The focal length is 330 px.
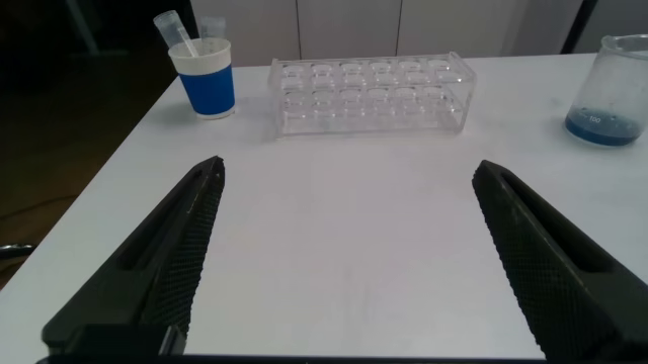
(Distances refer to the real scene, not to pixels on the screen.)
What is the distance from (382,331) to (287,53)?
4.227ft

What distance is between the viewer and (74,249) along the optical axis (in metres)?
0.294

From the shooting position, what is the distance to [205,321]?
24.0cm

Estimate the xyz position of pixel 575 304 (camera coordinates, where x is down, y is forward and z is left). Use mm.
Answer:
(27, 70, -56)

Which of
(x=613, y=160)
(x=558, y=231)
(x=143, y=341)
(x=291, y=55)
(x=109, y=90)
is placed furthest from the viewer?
(x=109, y=90)

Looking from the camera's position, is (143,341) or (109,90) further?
(109,90)

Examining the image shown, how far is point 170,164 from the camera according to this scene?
1.264 ft

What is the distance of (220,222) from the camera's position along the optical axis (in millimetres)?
311

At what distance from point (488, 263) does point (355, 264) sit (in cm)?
10.8

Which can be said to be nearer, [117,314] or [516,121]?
[117,314]

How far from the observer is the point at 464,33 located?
1.135 meters

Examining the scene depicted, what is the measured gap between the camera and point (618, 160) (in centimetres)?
35.7

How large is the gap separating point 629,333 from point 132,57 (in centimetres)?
348.5

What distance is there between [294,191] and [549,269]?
27.4 centimetres

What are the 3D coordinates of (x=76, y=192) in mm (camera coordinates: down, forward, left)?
(57, 1570, 1170)

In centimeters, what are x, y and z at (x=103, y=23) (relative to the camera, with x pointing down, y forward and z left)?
(-149.0, 306.7, 203.0)

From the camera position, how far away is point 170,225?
0.087 metres

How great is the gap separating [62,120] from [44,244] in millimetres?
2330

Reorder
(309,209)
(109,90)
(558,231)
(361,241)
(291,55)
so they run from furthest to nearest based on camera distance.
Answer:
(109,90) → (291,55) → (309,209) → (361,241) → (558,231)

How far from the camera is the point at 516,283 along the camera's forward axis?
0.302 ft

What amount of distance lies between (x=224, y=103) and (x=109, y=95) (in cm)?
239.1

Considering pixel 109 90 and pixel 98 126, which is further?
pixel 109 90

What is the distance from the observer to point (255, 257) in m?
0.279
